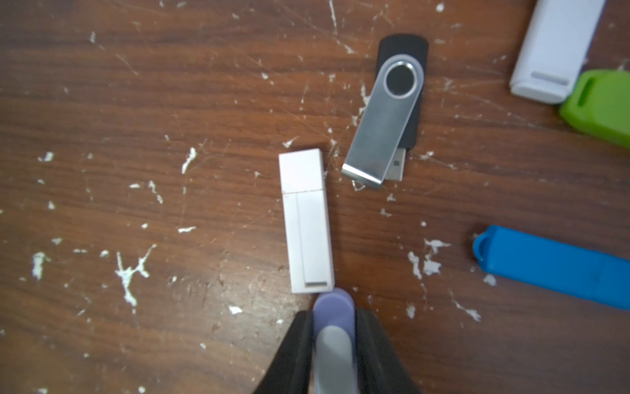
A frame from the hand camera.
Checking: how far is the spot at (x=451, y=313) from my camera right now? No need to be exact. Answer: 9 cm.
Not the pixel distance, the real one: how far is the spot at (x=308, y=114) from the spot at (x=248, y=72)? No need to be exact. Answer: 4 cm.
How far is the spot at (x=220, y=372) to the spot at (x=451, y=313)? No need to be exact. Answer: 11 cm.
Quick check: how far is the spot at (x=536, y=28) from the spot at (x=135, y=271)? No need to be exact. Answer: 21 cm.
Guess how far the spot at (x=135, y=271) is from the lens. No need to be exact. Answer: 12 cm.
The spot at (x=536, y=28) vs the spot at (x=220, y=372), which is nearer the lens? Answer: The spot at (x=536, y=28).
